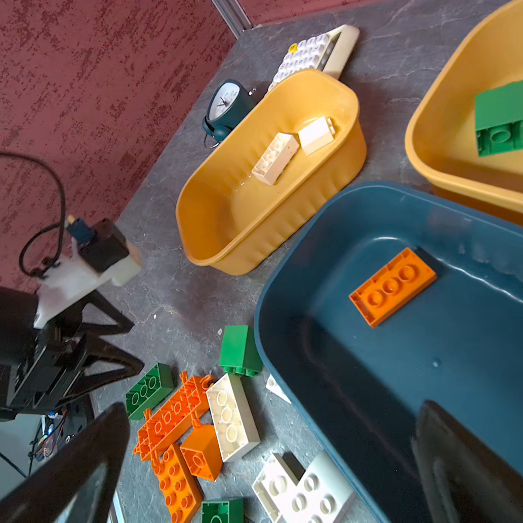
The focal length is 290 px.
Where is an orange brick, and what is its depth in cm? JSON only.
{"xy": [398, 282], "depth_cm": 24.4}
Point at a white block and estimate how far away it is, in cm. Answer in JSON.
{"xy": [235, 429], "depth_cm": 26.9}
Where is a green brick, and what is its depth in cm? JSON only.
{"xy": [238, 356], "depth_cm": 28.8}
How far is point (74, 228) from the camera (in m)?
0.237
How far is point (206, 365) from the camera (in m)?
0.350
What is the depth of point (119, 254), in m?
0.251
